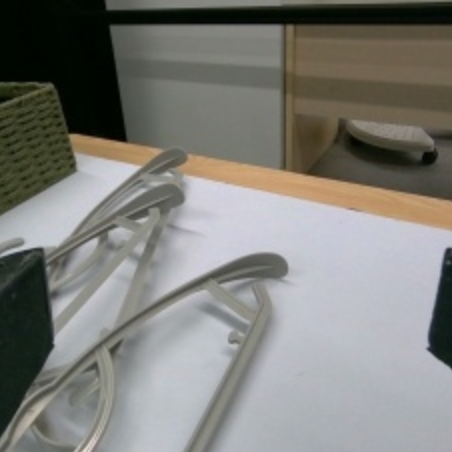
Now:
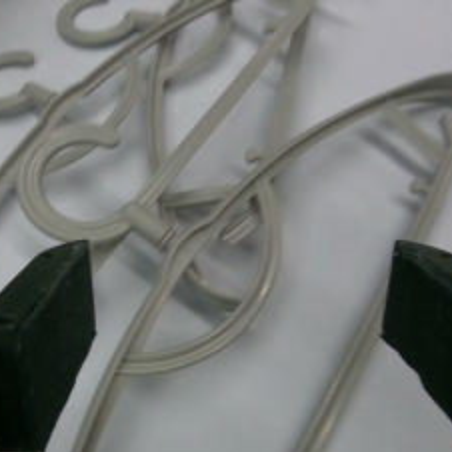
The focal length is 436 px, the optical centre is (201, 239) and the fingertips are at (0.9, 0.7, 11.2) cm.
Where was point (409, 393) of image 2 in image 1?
out of view
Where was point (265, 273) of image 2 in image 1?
[98, 422]
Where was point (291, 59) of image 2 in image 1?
[143, 259]
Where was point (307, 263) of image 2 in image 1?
[146, 413]
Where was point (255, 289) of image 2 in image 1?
[88, 436]
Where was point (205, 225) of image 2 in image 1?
[49, 387]
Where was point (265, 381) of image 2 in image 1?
out of view
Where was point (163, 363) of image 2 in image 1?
out of view
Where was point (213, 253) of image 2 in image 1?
[67, 415]
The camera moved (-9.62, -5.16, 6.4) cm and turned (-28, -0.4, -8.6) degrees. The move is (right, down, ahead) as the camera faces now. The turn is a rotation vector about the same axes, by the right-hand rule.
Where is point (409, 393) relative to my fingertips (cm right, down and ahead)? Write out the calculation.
Match in image 1: out of view, so can't triangulate
Estimated depth ~ 20.6 cm
Right of the camera = (x - centre x) * depth / focal length = (409 - 201) * 20.6 / 436 = 9.8 cm
Down from the camera = (y - centre y) * depth / focal length = (393 - 239) * 20.6 / 436 = 7.3 cm
From the fingertips = (right, down, depth) - fingertips = (9.8, 7.3, 20.6) - (0.9, 0.7, 11.2) = (8.9, 6.6, 9.4) cm
Would the fingertips close on that exact spot? no
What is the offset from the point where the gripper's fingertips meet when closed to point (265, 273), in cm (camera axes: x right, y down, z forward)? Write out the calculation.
Match in image 1: (98, 422)
Lens distortion: small
Corrected for the turn = (98, 422) rotated by (28, 0.4, 8.6) degrees = (99, 184)
Parallax in x = 99 - 265 = -166 px
Pixels from centre = 99 - 201 = -102 px
Depth = (focal length * move right - pixels from centre * move ahead) / parallax = (436 * (-9.62) - (-102) * 6.4) / (-166) = (-4194.32 - (-652.8)) / (-166) = -3541.52 / (-166) = 21.3 cm
Right of the camera = (x - centre x) * depth / focal length = (265 - 201) * 21.3 / 436 = 3.1 cm
Down from the camera = (y - centre y) * depth / focal length = (273 - 239) * 21.3 / 436 = 1.7 cm
From the fingertips = (right, down, depth) - fingertips = (3.1, 1.7, 21.3) - (0.9, 0.7, 11.2) = (2.2, 1.0, 10.1) cm
Would the fingertips close on that exact spot? no
